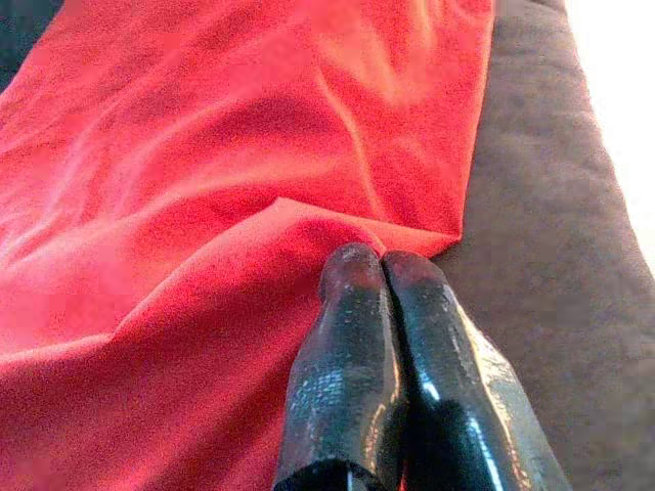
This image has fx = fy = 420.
depth of pixel (x=82, y=300) - 11.9 centimeters
pixel (x=382, y=267) z distance from camera - 8.4 centimeters
larger camera distance pixel (x=179, y=306) or pixel (x=551, y=203) - pixel (x=551, y=203)
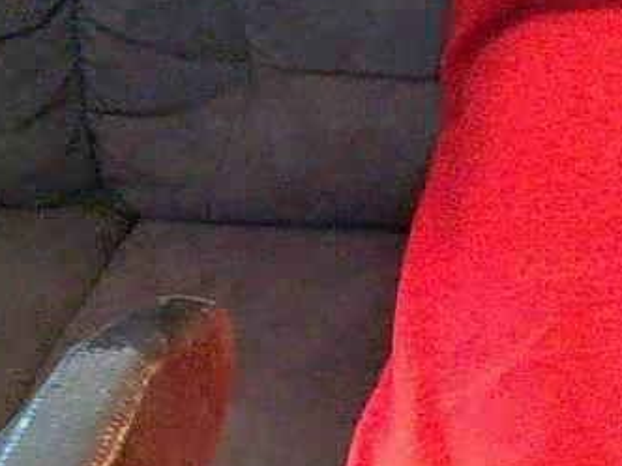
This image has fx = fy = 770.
depth of pixel (x=572, y=287) - 34.8 centimeters
pixel (x=536, y=12) z distance from camera - 46.2 centimeters
larger camera distance pixel (x=100, y=302) or pixel (x=190, y=380) - pixel (x=100, y=302)
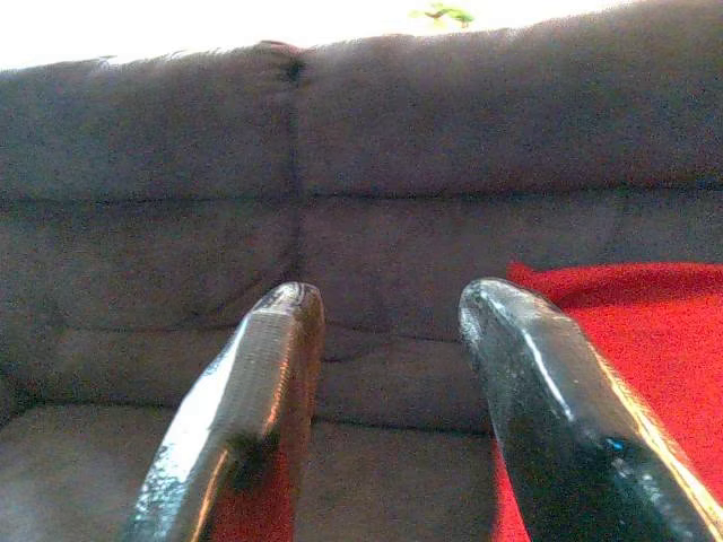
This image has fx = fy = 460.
depth of pixel (x=282, y=107) - 54.1 centimeters
pixel (x=194, y=267) z distance from camera - 59.6 centimeters
larger camera distance pixel (x=689, y=34) or pixel (x=46, y=333) - pixel (x=46, y=333)
